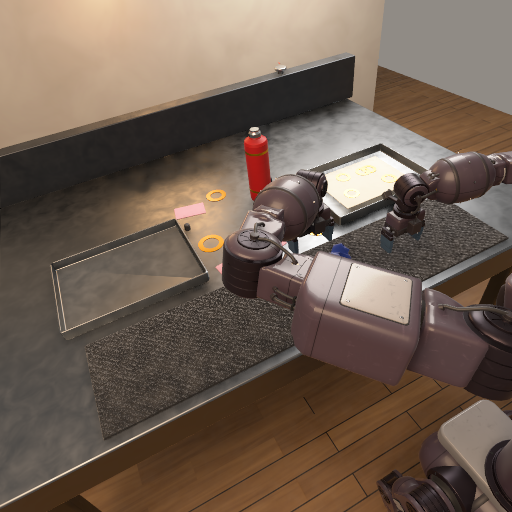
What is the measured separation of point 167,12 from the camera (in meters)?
2.32

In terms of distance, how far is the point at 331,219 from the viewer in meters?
1.01

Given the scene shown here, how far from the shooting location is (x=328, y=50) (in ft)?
9.62

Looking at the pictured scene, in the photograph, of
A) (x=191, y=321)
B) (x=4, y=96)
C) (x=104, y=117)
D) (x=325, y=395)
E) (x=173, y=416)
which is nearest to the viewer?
(x=173, y=416)

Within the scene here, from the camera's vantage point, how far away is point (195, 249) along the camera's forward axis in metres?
1.38

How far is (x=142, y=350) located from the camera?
3.545ft

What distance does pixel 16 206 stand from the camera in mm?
1709

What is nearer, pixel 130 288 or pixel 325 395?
pixel 130 288

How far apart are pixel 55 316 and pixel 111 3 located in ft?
6.11

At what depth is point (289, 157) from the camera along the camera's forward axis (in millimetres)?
1786

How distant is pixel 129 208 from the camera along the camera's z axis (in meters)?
1.61

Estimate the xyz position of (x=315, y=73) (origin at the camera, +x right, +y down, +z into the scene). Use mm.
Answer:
(306, -939, 2012)

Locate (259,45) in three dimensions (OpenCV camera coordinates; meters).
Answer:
(0.024, -1.441, 2.677)

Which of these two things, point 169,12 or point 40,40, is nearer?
point 40,40

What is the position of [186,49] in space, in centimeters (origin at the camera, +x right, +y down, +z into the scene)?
(-44.1, -131.1, 248.3)

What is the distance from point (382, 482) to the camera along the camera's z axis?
3.966 ft

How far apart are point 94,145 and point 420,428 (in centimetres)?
184.3

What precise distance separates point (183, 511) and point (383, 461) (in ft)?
2.61

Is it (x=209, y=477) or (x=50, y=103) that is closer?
(x=209, y=477)

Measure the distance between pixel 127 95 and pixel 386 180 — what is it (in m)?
1.78

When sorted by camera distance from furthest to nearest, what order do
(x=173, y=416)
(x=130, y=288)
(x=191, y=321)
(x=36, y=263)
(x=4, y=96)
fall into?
1. (x=4, y=96)
2. (x=36, y=263)
3. (x=130, y=288)
4. (x=191, y=321)
5. (x=173, y=416)

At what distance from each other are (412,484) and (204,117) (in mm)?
1669

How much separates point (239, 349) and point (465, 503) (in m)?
0.66
